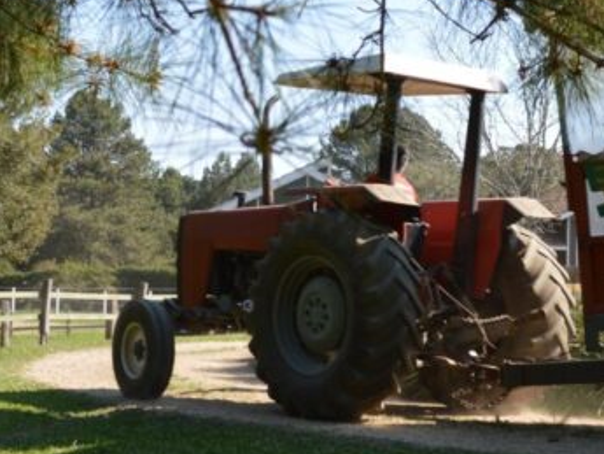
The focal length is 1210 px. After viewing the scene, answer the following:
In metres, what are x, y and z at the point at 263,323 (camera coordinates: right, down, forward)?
(-0.29, 0.72, 9.04)

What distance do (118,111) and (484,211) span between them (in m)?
5.23

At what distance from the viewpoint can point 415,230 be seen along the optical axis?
9093 millimetres

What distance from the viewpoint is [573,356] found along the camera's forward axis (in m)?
10.6

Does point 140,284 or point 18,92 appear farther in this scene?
point 140,284

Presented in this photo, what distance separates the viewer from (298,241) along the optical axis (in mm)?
8771

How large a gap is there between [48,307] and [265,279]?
12.6 m

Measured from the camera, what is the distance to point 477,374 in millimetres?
8723

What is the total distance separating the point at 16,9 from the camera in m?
4.80

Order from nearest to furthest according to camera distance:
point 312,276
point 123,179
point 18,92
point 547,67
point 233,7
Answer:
point 233,7, point 547,67, point 18,92, point 312,276, point 123,179

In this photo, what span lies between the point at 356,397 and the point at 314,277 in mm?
1036

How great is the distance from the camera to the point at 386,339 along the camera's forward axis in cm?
804

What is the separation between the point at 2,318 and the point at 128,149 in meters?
17.2

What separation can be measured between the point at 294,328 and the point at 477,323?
140cm

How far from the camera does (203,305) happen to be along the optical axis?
10795 millimetres

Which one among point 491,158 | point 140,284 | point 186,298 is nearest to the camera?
point 186,298

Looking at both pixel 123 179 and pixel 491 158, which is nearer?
pixel 491 158

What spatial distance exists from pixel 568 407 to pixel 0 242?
16195 mm

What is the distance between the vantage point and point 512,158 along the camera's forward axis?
17.1 m

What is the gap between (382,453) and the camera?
23.5ft

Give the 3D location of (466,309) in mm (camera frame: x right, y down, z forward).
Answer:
(1166, 580, 8577)

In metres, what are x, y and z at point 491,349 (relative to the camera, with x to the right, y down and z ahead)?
(1.38, 0.89, 8.82)

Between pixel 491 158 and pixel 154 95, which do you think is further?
pixel 491 158
